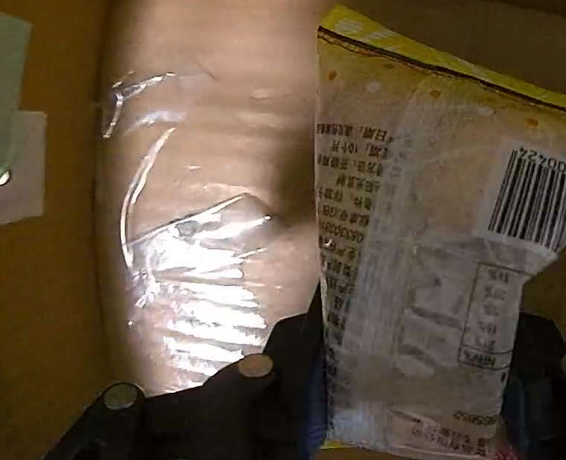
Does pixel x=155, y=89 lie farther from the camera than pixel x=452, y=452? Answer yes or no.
Yes

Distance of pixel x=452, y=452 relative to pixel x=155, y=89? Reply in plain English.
I'd say 127 millimeters.

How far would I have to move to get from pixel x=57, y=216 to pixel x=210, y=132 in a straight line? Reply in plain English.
I'd say 57 millimeters.

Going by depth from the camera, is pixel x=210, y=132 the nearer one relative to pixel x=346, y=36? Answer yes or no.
No

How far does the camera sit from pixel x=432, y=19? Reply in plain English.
The camera is 118 millimeters from pixel x=432, y=19.

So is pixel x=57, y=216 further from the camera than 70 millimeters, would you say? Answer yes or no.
Yes

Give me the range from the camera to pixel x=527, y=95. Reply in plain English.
The camera is 79 millimeters from pixel x=527, y=95.

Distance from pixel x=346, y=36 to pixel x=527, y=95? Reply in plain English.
Approximately 42 millimeters.

